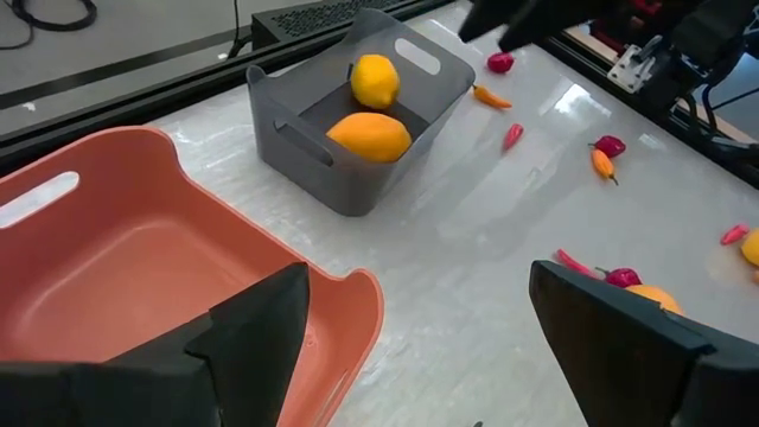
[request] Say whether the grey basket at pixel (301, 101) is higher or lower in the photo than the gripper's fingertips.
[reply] Higher
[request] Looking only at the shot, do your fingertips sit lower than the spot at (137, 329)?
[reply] Nope
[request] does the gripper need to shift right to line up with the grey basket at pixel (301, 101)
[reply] Nope
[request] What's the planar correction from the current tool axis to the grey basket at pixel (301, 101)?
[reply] 9.3 centimetres to the left, 3.4 centimetres up
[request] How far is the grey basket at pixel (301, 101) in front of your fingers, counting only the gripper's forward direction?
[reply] 30.5 centimetres
